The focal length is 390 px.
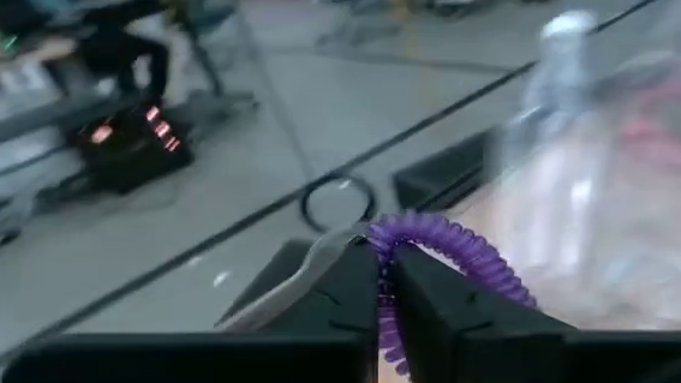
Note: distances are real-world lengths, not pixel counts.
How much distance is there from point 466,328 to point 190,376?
40 mm

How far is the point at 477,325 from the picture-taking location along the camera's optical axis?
0.195ft

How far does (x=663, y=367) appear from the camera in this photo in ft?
0.107

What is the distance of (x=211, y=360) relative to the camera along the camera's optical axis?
3.7cm

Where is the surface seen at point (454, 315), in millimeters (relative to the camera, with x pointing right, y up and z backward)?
(18, -20, -63)

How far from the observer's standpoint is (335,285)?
0.251 feet

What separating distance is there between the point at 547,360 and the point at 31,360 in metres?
0.051

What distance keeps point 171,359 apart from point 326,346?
0.015 meters

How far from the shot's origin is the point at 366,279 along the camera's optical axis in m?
0.080

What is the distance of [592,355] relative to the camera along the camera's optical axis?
3.3cm

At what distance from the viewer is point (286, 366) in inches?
1.43

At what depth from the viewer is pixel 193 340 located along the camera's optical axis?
1.43 inches

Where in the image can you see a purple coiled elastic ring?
[453, 249]

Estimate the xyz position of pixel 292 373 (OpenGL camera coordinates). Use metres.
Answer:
(-0.005, -0.017, -0.037)
